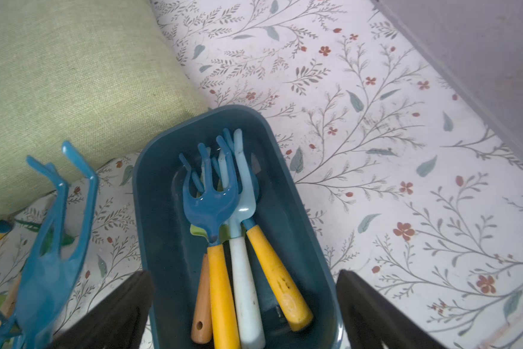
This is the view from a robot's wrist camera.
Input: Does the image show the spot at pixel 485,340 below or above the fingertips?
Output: Below.
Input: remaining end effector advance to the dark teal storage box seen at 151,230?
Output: 106 millimeters.
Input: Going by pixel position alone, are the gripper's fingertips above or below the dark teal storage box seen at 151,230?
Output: Below.
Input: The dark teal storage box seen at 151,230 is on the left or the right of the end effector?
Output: Left.
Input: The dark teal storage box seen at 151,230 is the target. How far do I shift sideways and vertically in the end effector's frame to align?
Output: Left by 103 millimeters / down by 67 millimeters.
